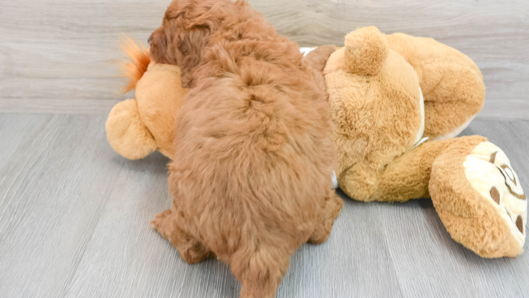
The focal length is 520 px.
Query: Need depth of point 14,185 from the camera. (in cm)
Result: Approximately 79.5 centimetres.
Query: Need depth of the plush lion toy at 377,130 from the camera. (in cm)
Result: Approximately 67.6 centimetres.
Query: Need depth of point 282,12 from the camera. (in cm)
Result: Approximately 82.3 centimetres.
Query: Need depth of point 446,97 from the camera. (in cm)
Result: Approximately 73.8 centimetres.
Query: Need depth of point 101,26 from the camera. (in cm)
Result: Approximately 86.5 centimetres.
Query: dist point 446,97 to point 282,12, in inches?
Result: Around 10.9 inches, point to point.
